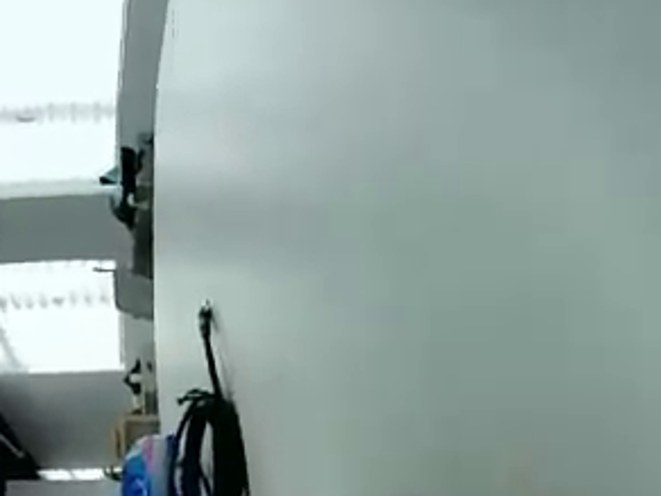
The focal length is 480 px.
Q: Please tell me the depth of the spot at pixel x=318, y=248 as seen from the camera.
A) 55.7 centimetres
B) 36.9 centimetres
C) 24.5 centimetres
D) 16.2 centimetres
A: D
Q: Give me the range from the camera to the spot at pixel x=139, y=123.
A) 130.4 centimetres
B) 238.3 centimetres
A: B
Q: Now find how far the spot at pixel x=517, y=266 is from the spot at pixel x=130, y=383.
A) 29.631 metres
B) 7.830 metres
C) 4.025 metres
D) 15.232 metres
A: C
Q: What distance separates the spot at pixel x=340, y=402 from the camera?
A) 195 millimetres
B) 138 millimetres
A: B
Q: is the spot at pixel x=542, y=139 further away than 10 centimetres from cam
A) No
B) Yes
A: A
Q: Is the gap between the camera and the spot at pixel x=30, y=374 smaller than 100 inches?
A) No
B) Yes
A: A
